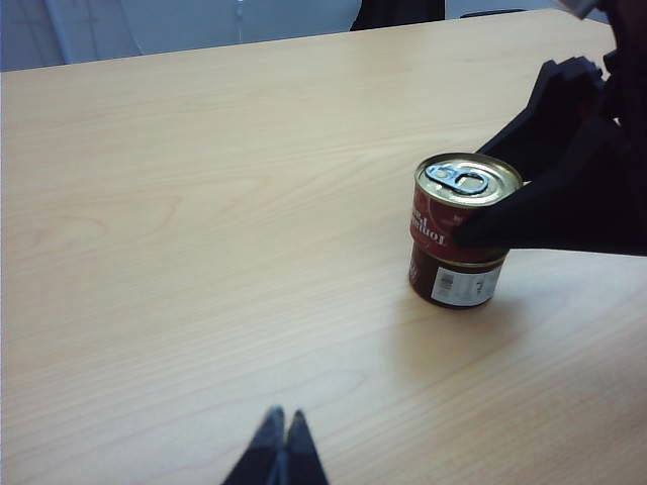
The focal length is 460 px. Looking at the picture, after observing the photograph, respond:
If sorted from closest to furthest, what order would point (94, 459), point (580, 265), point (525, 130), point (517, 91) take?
point (94, 459), point (525, 130), point (580, 265), point (517, 91)

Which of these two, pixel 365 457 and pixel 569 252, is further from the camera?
pixel 569 252

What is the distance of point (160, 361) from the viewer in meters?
0.250

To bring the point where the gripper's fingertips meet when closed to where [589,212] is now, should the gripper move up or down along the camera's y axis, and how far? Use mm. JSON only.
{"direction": "up", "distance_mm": 52}

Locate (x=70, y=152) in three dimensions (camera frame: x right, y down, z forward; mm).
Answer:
(-246, -86, 434)

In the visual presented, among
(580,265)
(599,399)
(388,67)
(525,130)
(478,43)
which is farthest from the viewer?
(478,43)

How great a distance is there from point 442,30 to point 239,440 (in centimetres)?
74.2

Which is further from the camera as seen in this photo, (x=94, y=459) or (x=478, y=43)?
(x=478, y=43)

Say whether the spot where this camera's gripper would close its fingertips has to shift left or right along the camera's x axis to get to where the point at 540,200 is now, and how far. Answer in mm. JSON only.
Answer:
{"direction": "right", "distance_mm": 103}

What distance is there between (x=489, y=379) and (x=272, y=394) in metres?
0.113

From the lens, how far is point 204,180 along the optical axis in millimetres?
395

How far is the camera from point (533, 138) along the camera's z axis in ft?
0.869

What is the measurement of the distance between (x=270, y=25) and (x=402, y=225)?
1.959m

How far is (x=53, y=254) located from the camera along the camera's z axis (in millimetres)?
320

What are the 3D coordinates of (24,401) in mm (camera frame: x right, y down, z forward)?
(-155, 80, 231)

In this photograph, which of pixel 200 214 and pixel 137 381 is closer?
pixel 137 381

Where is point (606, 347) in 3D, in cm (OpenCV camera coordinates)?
(15.3, 5.8, 25.7)

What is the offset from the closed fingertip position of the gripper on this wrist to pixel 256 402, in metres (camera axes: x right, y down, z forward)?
(-0.029, 0.042, 0.136)

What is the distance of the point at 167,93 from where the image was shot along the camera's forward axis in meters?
0.546

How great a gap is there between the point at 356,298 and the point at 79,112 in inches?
15.85

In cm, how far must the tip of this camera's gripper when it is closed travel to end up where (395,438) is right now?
13.8

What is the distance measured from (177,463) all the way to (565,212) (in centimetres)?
20.7

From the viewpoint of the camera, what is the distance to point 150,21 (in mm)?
1855

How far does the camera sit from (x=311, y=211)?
0.360m

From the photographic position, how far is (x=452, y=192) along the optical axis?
241 millimetres

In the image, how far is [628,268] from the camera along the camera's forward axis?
0.309m

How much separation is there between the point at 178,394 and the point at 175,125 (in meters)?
0.326
